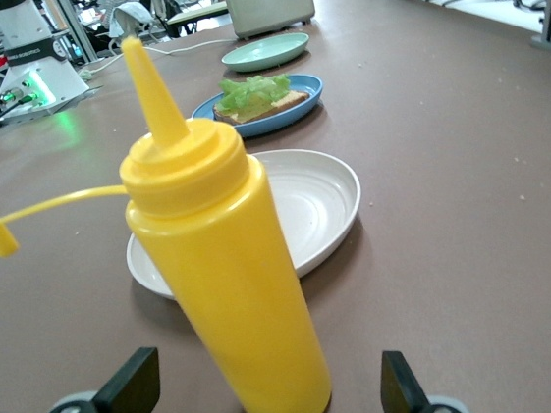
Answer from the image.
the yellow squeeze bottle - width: 4.2 cm.
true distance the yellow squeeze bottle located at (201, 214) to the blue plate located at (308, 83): 52.4 cm.
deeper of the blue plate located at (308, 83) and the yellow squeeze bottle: The blue plate.
